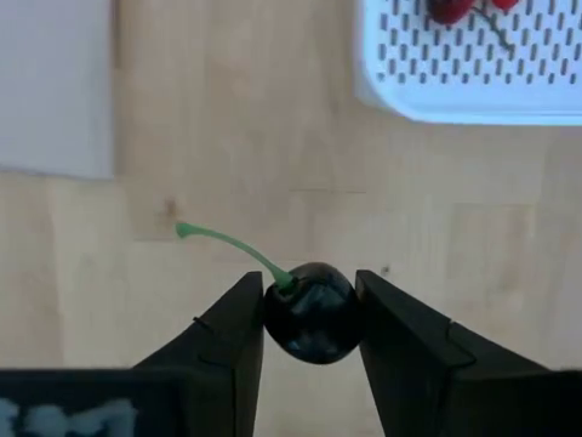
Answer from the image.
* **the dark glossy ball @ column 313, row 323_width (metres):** 0.021
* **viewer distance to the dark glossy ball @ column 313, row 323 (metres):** 0.089
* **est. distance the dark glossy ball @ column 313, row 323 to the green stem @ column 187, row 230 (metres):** 0.150
